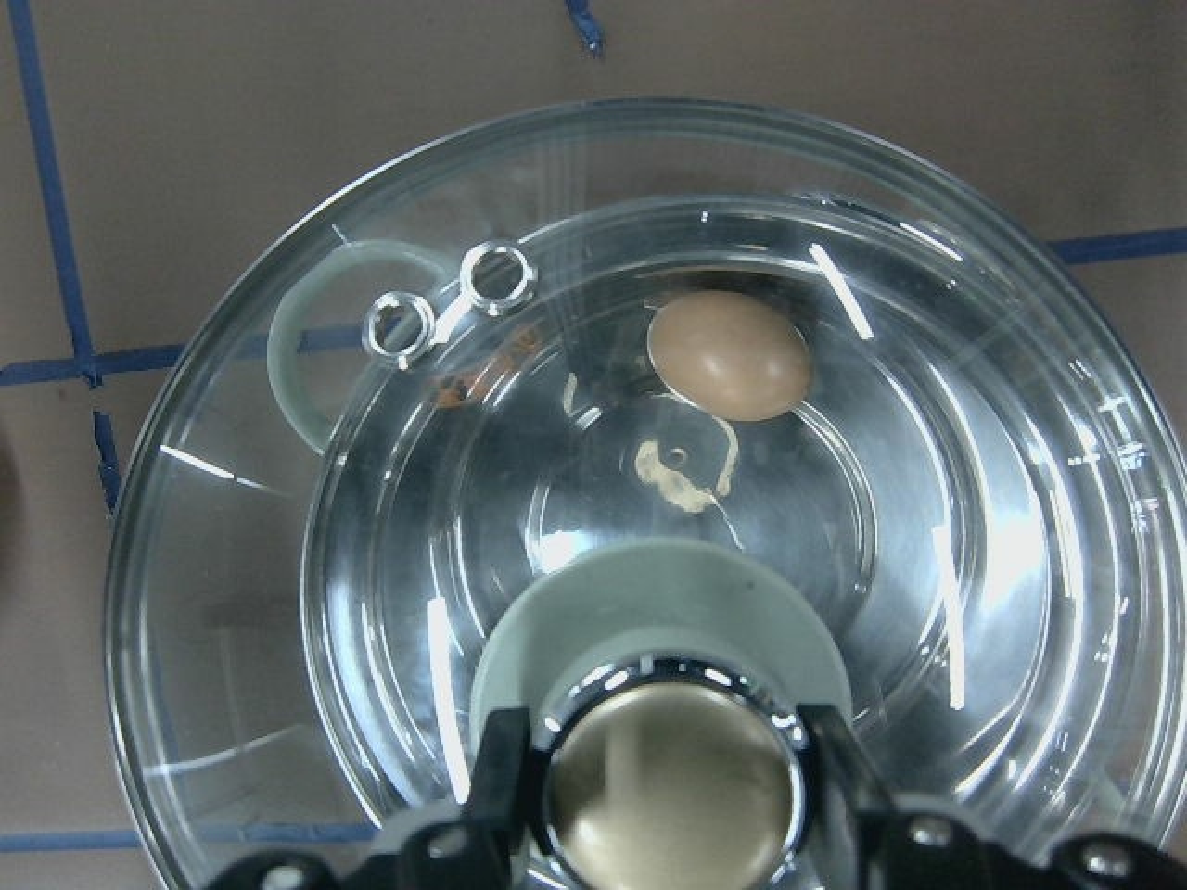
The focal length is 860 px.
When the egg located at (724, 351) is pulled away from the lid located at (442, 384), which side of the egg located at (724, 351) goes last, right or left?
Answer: left
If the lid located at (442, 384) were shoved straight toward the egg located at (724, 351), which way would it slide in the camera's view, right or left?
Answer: right
